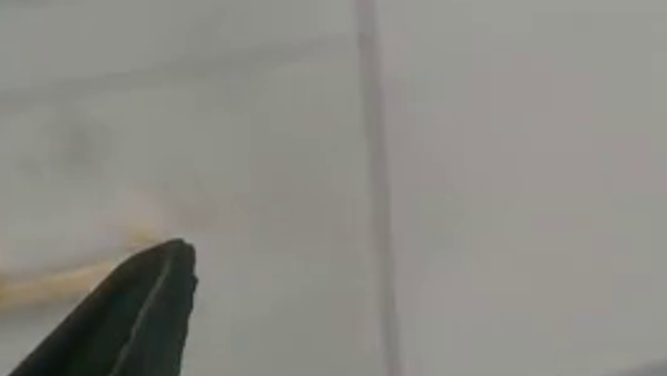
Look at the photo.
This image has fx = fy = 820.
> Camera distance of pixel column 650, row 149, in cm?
63.3 centimeters or so.
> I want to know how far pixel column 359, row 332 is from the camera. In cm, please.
I'd estimate 69.0 centimeters.
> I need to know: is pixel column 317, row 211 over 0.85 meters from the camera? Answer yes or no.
No.
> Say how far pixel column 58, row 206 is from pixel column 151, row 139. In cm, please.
Roughly 7.2 centimeters.
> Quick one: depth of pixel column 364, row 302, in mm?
It's 664 millimeters away.
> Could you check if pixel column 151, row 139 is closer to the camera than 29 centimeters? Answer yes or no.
No.
